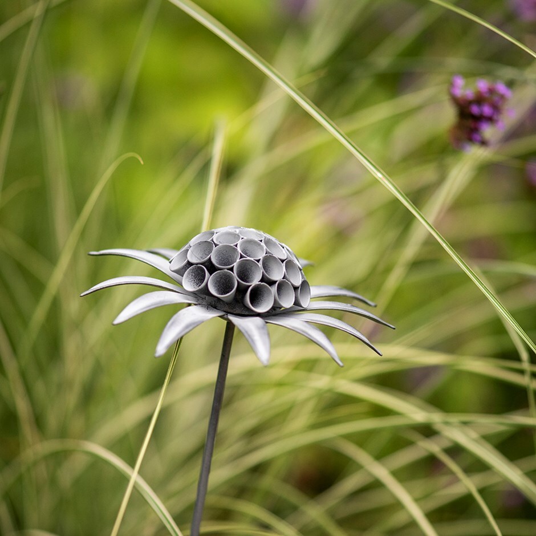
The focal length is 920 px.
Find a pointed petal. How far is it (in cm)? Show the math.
Pixel: (135, 282)
Edge pixels: (82, 292), (191, 295)
Size in the image = √((191 − 82)² + (295 − 292)²) = 109 px
Physical size ≈ 4.5 cm
Depth = focal length × physical size ÷ size in the image = 920 × 4.5 ÷ 109 = 38.0 cm
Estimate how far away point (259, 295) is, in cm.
38.7
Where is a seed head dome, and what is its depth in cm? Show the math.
Pixel: (241, 271)
Edge pixels: (174, 256), (309, 287)
Size in the image = √((309 − 174)² + (287 − 256)²) = 139 px
Physical size ≈ 6.0 cm
Depth = focal length × physical size ÷ size in the image = 920 × 6.0 ÷ 139 = 39.7 cm
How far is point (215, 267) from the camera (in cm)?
39.6
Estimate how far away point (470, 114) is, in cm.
56.9
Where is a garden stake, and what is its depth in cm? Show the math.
Pixel: (239, 299)
Edge pixels: (84, 292), (392, 327)
Size in the image = √((392 − 84)² + (327 − 292)²) = 310 px
Physical size ≈ 13.1 cm
Depth = focal length × physical size ÷ size in the image = 920 × 13.1 ÷ 310 = 38.9 cm
